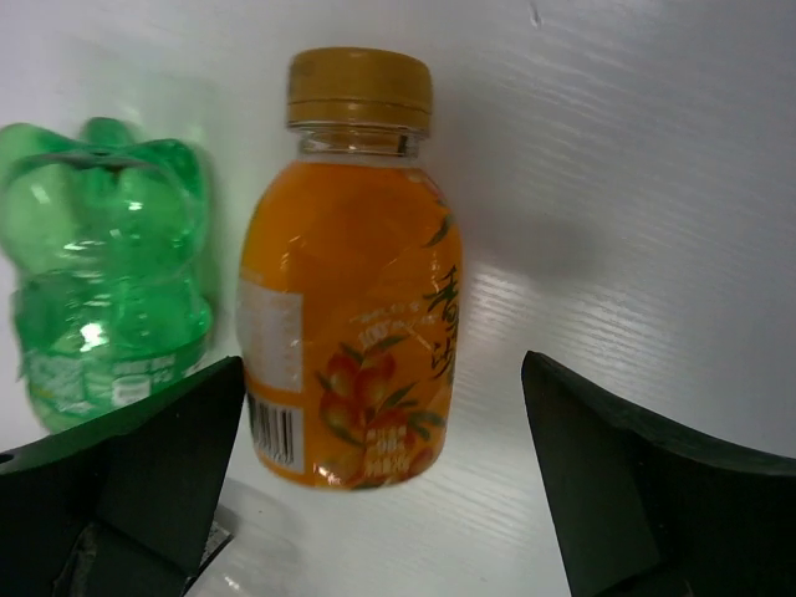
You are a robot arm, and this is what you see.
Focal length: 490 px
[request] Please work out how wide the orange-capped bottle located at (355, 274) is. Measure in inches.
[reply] 2.3
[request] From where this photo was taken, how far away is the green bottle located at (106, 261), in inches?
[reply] 5.8
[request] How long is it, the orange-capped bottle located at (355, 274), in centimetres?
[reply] 11.3
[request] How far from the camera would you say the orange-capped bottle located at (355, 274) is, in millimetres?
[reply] 122
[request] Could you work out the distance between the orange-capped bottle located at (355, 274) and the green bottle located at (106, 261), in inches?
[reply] 3.2
